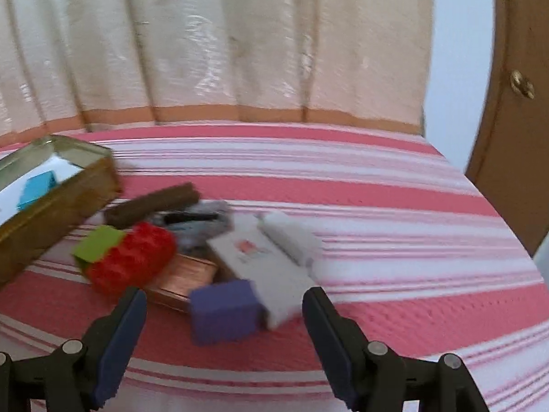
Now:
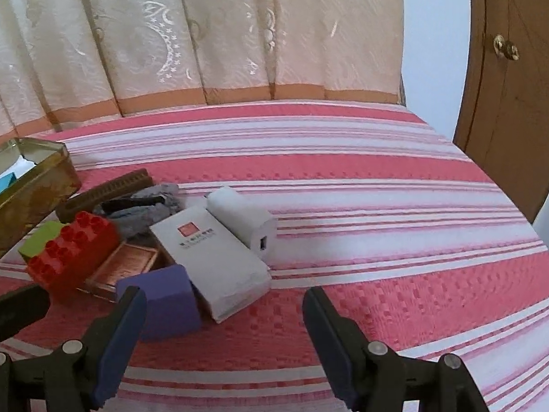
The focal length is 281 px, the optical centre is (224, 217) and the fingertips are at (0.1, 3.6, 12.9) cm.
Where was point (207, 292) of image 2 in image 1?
[270, 305]
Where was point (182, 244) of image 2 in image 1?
[241, 259]
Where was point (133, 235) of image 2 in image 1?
[190, 247]
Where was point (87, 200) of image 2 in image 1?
[136, 208]
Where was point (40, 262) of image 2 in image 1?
[102, 267]
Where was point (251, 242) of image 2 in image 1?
[301, 262]
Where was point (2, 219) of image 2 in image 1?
[47, 219]
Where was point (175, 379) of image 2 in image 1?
[211, 377]
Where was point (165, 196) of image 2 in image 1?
[220, 213]
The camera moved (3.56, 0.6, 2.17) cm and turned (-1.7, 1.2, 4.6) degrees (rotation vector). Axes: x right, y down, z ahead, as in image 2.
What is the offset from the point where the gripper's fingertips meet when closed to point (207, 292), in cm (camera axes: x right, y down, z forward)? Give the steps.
Same point in image 1: (270, 305)
Lens distortion: small
Corrected for the turn = (270, 305) rotated by (1.7, -1.2, -4.6) degrees = (270, 292)
Parallax in x = 270 - 207 = 63 px
Pixels from centre = 270 - 224 = 46 px
Depth = (focal length * move right - pixels from centre * move ahead) / parallax = (281 * 3.56 - 46 * 2.17) / 63 = (1000.36 - 99.82) / 63 = 900.54 / 63 = 14.3 cm
Right of the camera ~ -0.9 cm
Down from the camera ~ 4.0 cm
Offset = (right, down, depth) - fingertips = (-0.9, 4.0, 14.3) - (0.1, 3.6, 12.9) = (-1.0, 0.4, 1.4) cm
Between the fingers? maybe
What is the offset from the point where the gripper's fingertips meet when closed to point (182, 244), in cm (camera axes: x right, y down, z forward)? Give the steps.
Same point in image 1: (241, 259)
Lens distortion: small
Corrected for the turn = (241, 259) rotated by (1.7, -1.2, -4.6) degrees = (238, 249)
Parallax in x = 238 - 182 = 56 px
Pixels from centre = 238 - 224 = 14 px
Depth = (focal length * move right - pixels from centre * move ahead) / parallax = (281 * 3.56 - 14 * 2.17) / 56 = (1000.36 - 30.38) / 56 = 969.98 / 56 = 17.3 cm
Right of the camera = (x - centre x) * depth / focal length = (182 - 224) * 17.3 / 281 = -2.6 cm
Down from the camera = (y - centre y) * depth / focal length = (244 - 217) * 17.3 / 281 = 1.7 cm
Offset = (right, down, depth) - fingertips = (-2.6, 1.7, 17.3) - (0.1, 3.6, 12.9) = (-2.7, -1.9, 4.4) cm
Between the fingers? no
